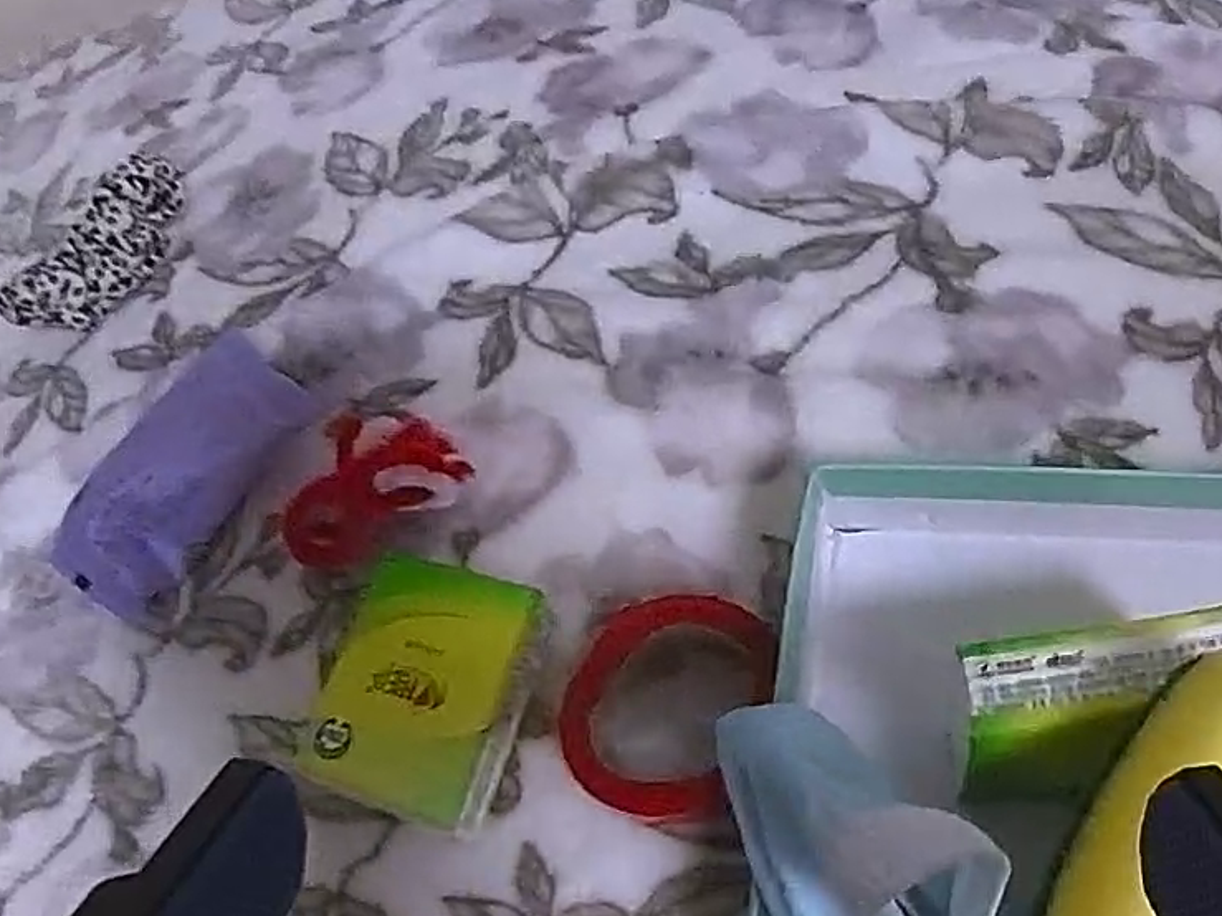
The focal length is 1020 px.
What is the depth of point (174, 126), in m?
0.424
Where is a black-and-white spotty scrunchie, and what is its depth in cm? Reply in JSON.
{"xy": [98, 242], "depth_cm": 34.1}
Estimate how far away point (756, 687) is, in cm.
23.7
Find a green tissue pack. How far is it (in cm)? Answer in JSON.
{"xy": [429, 688], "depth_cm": 23.6}
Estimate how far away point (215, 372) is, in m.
0.303
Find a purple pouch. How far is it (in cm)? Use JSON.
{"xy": [177, 473], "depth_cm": 27.3}
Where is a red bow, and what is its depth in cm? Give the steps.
Pixel: (367, 481)
Edge pixels: (333, 450), (398, 532)
Span in the image = sqrt((398 - 333)**2 + (532 - 450)**2) = 105 px
Real span ~ 3.0 cm
Distance from the camera = focal length * real span / span in the image = 1020 * 3.0 / 105 = 29.1 cm
